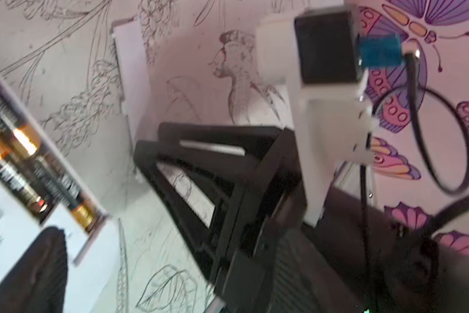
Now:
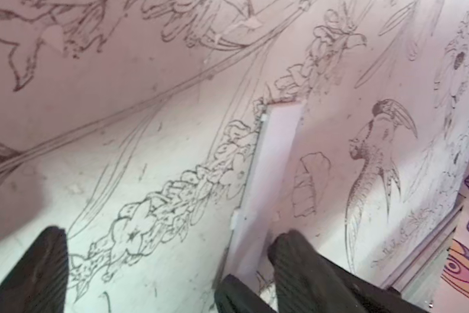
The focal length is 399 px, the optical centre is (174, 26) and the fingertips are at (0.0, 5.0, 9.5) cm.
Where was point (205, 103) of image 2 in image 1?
[71, 52]
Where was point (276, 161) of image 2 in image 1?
[137, 75]
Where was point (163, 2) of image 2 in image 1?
out of view
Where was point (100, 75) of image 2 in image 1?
out of view
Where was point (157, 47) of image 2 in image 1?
[24, 23]
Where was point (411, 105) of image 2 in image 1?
[257, 31]
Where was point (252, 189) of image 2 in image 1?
[127, 100]
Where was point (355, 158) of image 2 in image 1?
[220, 77]
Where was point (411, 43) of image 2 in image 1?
out of view
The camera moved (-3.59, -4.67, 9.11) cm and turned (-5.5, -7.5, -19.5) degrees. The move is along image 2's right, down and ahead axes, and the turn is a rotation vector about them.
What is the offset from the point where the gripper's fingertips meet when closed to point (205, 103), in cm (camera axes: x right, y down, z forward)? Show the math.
In image 1: (71, 52)
Lens distortion: small
Without the rotation = (71, 52) rotated by (5.5, 7.5, 19.5) degrees = (128, -12)
Shift in y = -12 - 103 = -115 px
Pixels from centre = -12 - 26 = -38 px
Depth = (focal length * move down - pixels from centre * move ahead) / shift = (399 * (-4.67) - (-38) * 9.11) / (-115) = (-1863.33 - (-346.18)) / (-115) = -1517.15 / (-115) = 13.2 cm
Right of the camera = (x - centre x) * depth / focal length = (205 - 174) * 13.2 / 399 = 1.0 cm
Down from the camera = (y - centre y) * depth / focal length = (103 - 26) * 13.2 / 399 = 2.5 cm
Offset = (right, down, depth) - fingertips = (1.0, 2.5, 13.2) - (0.0, 5.0, 9.5) = (1.0, -2.5, 3.7) cm
Between the fingers? no
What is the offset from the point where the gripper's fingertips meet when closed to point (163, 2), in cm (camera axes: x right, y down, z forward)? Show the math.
In image 1: out of view, so can't triangulate
Estimated depth ≈ 11.1 cm
Right of the camera = (x - centre x) * depth / focal length = (163 - 174) * 11.1 / 399 = -0.3 cm
Down from the camera = (y - centre y) * depth / focal length = (2 - 26) * 11.1 / 399 = -0.7 cm
Offset = (right, down, depth) - fingertips = (-0.3, -0.7, 11.1) - (0.0, 5.0, 9.5) = (-0.3, -5.7, 1.6) cm
Between the fingers? no
